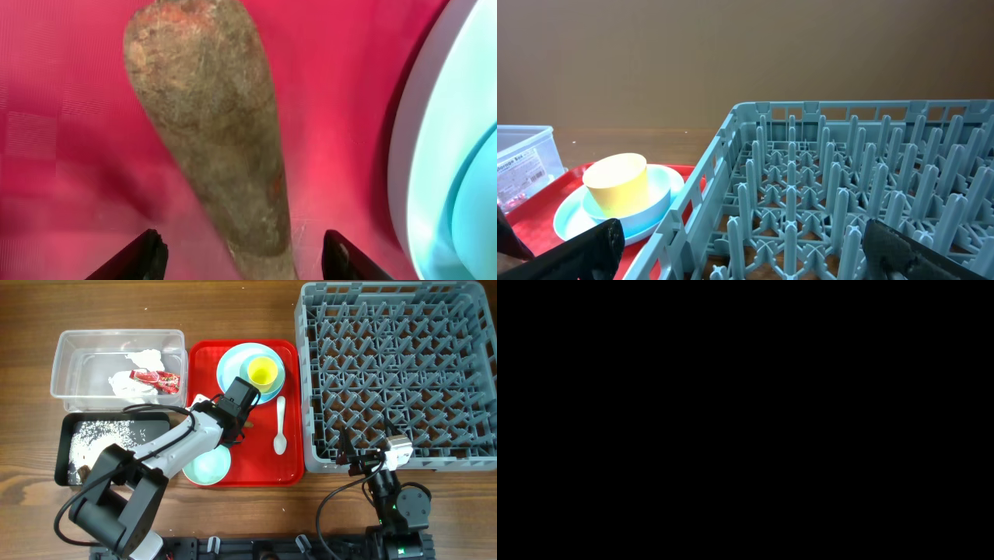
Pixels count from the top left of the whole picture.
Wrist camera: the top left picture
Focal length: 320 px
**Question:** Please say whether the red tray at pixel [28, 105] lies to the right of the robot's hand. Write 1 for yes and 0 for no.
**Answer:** 0

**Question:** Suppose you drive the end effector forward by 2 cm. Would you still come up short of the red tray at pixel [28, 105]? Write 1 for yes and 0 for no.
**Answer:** 0

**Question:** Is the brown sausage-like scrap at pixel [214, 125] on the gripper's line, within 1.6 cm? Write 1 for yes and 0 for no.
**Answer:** 0

